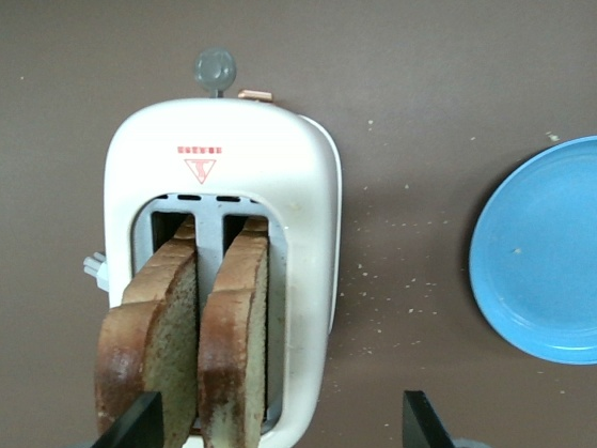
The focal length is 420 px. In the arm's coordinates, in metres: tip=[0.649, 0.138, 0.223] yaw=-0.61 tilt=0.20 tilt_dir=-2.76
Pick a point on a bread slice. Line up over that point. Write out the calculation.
Bread slice: at (148, 335)
Where the gripper would land: (305, 323)
Gap right in the picture ≈ -0.059 m
Gap up in the picture ≈ 0.021 m, after correcting for the viewing angle (in raw pixels, the point is below the landing spot)
Picture right, in the arm's axes = (cos(yaw), sin(yaw)) = (cos(-0.61), sin(-0.61)) = (0.820, -0.573)
Picture up, in the arm's axes = (-sin(yaw), cos(yaw)) = (0.573, 0.820)
Move = gap right · picture right + gap up · picture up = -0.059 · (0.820, -0.573) + 0.021 · (0.573, 0.820) = (-0.036, 0.051) m
Target = tip + move = (0.649, 0.138) + (-0.036, 0.051) = (0.613, 0.189) m
Length of the move = √((-0.036)² + 0.051²) = 0.062 m
Lined up to begin with (within 0.02 m)? 0.062 ≥ 0.02, so no
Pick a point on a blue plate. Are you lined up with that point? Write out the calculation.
Blue plate: at (559, 247)
Where the gripper would land: (305, 323)
Gap right in the picture ≈ 0.206 m
Gap up in the picture ≈ 0.004 m
Picture right, in the arm's axes = (cos(yaw), sin(yaw)) = (cos(-0.61), sin(-0.61)) = (0.820, -0.573)
Picture up, in the arm's axes = (-sin(yaw), cos(yaw)) = (0.573, 0.820)
Move = gap right · picture right + gap up · picture up = 0.206 · (0.820, -0.573) + 0.004 · (0.573, 0.820) = (0.171, -0.115) m
Target = tip + move = (0.649, 0.138) + (0.171, -0.115) = (0.820, 0.023) m
Length of the move = √(0.171² + (-0.115)²) = 0.206 m
Lined up (within 0.02 m)? 0.206 ≥ 0.02, so no
